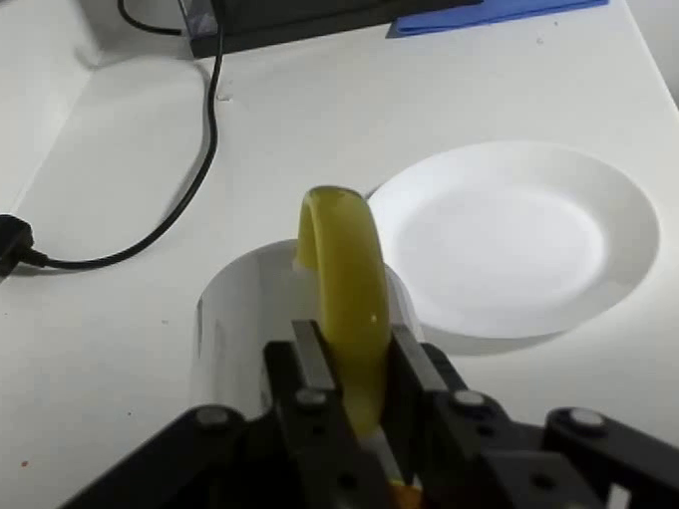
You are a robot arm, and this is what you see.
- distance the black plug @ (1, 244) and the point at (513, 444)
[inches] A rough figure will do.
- 20 in
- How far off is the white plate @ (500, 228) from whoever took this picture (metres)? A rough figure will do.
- 0.51 m
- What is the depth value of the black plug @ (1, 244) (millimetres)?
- 532 mm
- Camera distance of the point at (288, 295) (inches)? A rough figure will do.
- 8 in
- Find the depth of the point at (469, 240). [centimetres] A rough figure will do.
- 50 cm
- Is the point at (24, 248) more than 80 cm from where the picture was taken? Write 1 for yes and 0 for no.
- 0
